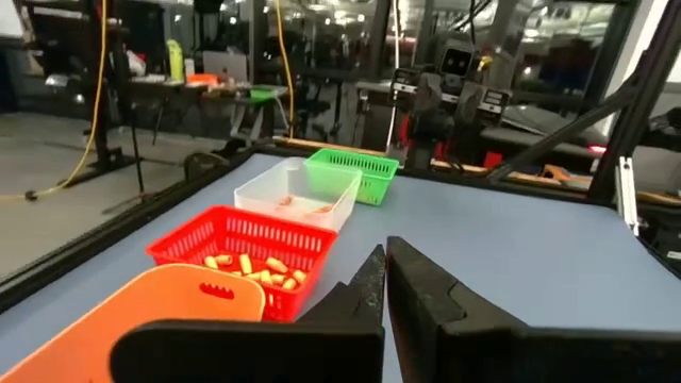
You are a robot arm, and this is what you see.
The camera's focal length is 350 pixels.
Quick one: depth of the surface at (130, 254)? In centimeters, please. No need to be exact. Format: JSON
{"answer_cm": 38}
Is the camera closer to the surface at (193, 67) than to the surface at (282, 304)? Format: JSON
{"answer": false}
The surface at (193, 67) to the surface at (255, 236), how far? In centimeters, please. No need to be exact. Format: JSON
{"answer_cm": 230}
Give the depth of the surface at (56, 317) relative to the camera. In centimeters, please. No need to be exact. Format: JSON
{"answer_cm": 29}
